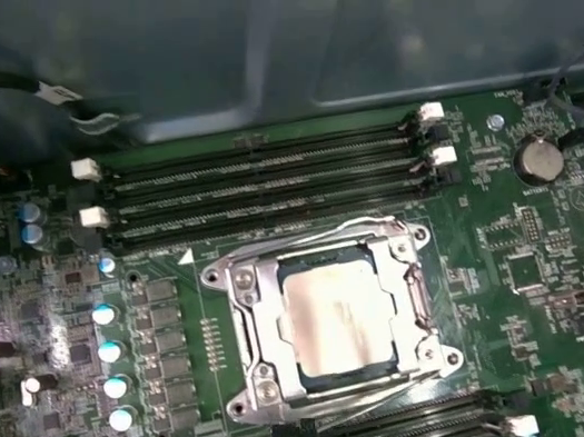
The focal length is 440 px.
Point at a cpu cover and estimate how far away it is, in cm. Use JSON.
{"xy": [257, 323], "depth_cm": 18.1}
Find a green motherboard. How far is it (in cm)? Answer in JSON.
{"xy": [537, 279], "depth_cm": 20.0}
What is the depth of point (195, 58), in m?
0.151
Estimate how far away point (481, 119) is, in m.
0.211
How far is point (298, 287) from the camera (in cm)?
18.2
